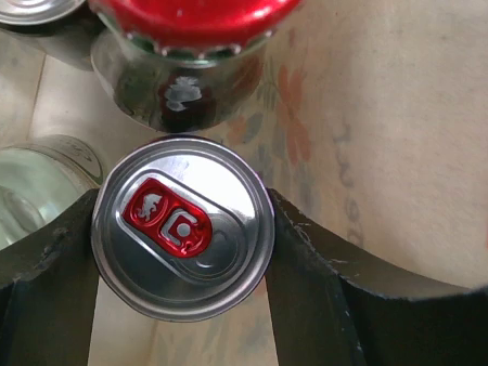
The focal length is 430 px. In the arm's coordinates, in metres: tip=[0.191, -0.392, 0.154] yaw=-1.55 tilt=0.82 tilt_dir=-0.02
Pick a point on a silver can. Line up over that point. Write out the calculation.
Silver can: pixel (183, 221)
Where the gripper would land: (183, 198)
Offset right in the picture ~ -0.001 m
Offset up in the picture ~ 0.000 m
Picture right, in the arm's axes = (cos(yaw), sin(yaw)) = (cos(-1.55), sin(-1.55)) = (0.021, -1.000)
Picture up, in the arm's axes = (-sin(yaw), cos(yaw)) = (1.000, 0.021)
Move = offset right * picture right + offset up * picture up = -0.001 * (0.021, -1.000) + 0.000 * (1.000, 0.021) = (0.000, 0.001) m
Goal = tip + move = (0.191, -0.392) + (0.000, 0.001) = (0.191, -0.391) m
Distance to move = sqrt(0.000**2 + 0.001**2) = 0.001 m
Already lined up (within 0.02 m)? 0.001 < 0.02, so yes
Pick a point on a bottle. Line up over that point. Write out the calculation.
Bottle: pixel (10, 193)
Where the gripper would land: (183, 198)
Offset right in the picture ~ -0.065 m
Offset up in the picture ~ 0.000 m
Picture right, in the arm's axes = (cos(yaw), sin(yaw)) = (cos(-1.55), sin(-1.55)) = (0.021, -1.000)
Picture up, in the arm's axes = (-sin(yaw), cos(yaw)) = (1.000, 0.021)
Move = offset right * picture right + offset up * picture up = -0.065 * (0.021, -1.000) + 0.000 * (1.000, 0.021) = (-0.001, 0.065) m
Goal = tip + move = (0.191, -0.392) + (-0.001, 0.065) = (0.190, -0.327) m
Distance to move = sqrt((-0.001)**2 + 0.065**2) = 0.065 m
Already lined up (within 0.02 m)? 0.065 >= 0.02, so no
